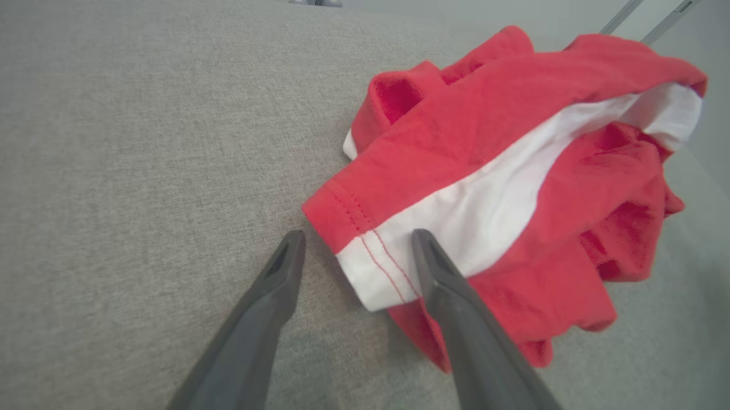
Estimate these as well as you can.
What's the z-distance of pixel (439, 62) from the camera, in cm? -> I'd say 26.9 cm.
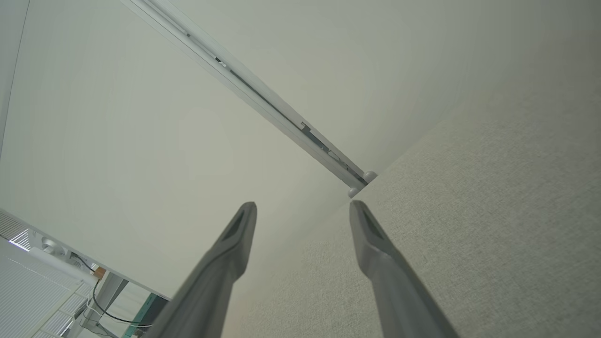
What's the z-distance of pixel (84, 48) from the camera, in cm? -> I'd say 59.8 cm.
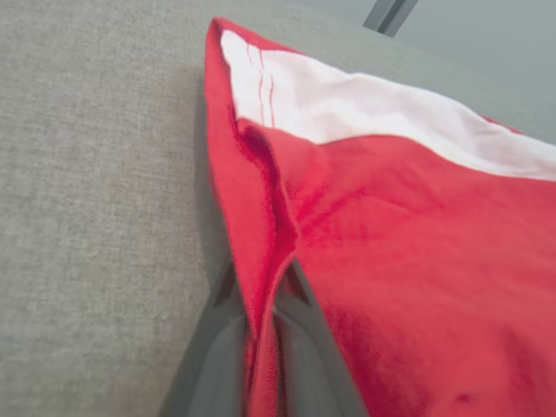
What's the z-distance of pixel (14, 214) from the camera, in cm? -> I'd say 9.3 cm.
